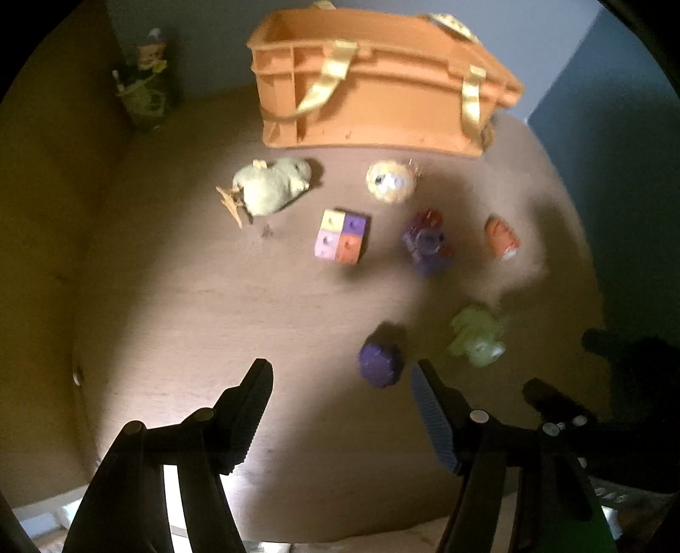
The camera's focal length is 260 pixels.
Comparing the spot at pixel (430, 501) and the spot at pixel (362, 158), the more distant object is the spot at pixel (362, 158).
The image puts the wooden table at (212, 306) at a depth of 22.1 cm.
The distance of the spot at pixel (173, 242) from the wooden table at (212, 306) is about 8.9 cm.
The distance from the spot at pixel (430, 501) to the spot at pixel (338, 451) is 11.5 cm.
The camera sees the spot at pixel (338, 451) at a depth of 19.8 cm.
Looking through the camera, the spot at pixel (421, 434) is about 20.7 cm away.
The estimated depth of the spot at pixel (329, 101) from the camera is 21.7 cm.
